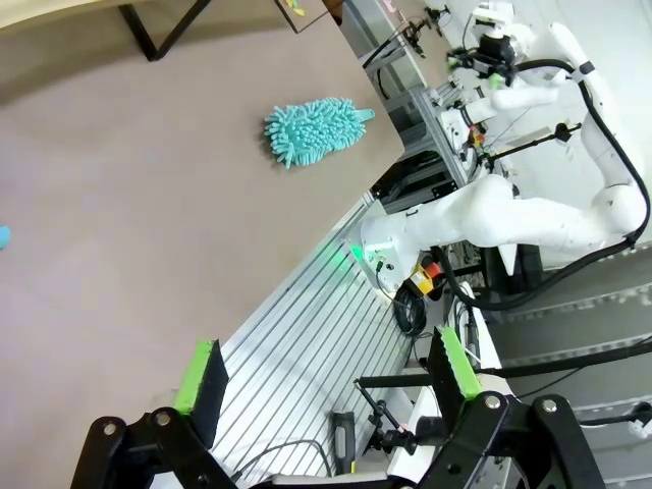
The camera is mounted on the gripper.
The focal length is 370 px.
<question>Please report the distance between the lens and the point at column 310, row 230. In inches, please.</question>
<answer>Around 25.1 in.</answer>
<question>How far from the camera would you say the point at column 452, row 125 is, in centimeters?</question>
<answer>Around 179.5 cm.</answer>
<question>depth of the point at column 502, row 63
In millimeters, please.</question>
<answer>Around 639 mm.</answer>
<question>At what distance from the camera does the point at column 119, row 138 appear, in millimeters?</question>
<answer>Around 406 mm.</answer>
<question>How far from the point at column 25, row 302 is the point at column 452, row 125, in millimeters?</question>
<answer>Around 1931 mm.</answer>
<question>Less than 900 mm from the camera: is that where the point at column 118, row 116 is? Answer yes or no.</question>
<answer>Yes.</answer>
